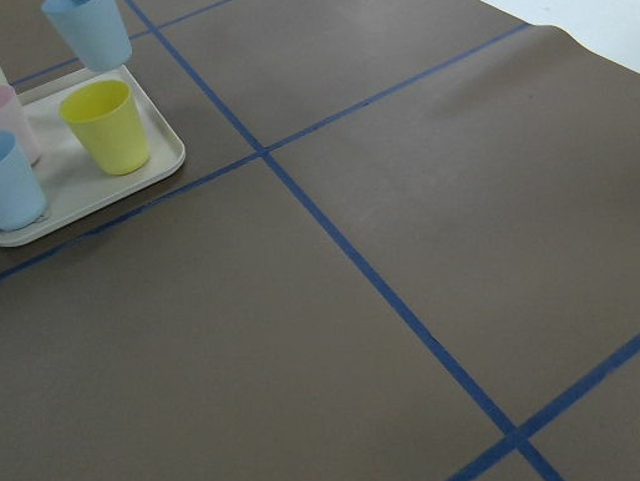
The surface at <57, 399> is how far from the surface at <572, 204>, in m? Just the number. 0.468
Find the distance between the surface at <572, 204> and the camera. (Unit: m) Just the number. 0.515
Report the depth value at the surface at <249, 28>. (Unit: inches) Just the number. 33.7
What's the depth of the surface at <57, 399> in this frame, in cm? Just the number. 47.0
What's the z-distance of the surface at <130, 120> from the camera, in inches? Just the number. 24.2
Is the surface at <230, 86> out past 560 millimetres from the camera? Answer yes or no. yes
